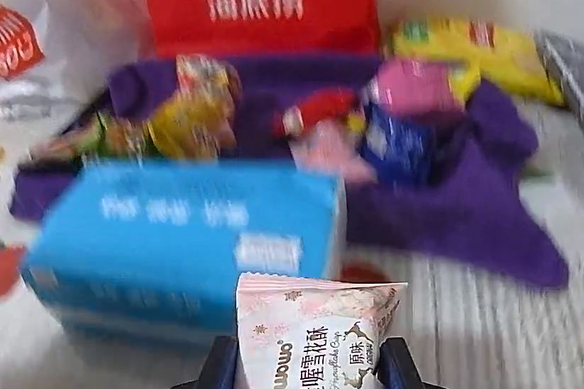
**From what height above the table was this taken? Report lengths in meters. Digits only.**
0.186

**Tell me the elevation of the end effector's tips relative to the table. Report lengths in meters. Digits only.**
0.069

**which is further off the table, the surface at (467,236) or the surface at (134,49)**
surface at (134,49)

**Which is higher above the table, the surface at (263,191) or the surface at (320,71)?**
surface at (263,191)

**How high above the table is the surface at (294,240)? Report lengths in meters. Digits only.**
0.057

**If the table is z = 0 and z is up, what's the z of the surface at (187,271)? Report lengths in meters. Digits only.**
0.055

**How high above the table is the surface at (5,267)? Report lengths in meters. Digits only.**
0.000

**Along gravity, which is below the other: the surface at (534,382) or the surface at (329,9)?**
surface at (534,382)

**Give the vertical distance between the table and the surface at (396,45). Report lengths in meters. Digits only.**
0.038

